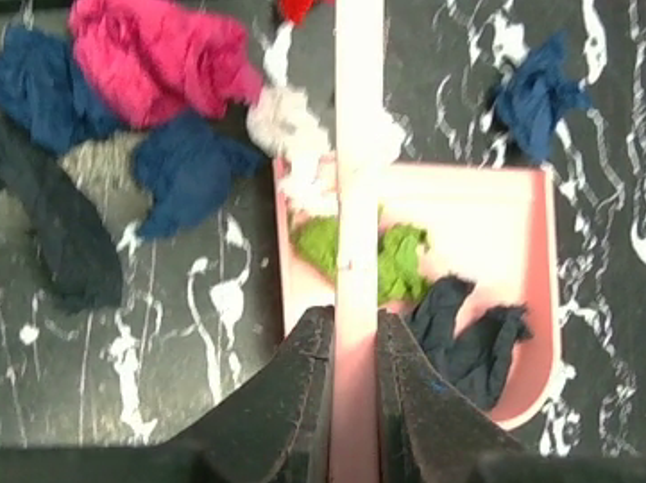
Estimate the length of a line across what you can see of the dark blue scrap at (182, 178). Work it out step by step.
Actual size ≈ 4.0 cm
Edge pixels: (143, 141), (215, 210)
Size in pixels = sqrt((215 - 143)^2 + (210 - 141)^2) = 100 px
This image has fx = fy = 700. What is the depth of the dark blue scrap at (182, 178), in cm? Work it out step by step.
Depth = focal length * actual size / size in pixels = 700 * 4.0 / 100 = 28.0 cm
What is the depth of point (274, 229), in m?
0.313
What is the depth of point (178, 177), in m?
0.275
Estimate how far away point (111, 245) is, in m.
0.282
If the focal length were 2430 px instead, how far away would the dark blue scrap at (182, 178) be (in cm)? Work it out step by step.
Depth = focal length * actual size / size in pixels = 2430 * 4.0 / 100 = 97.2 cm
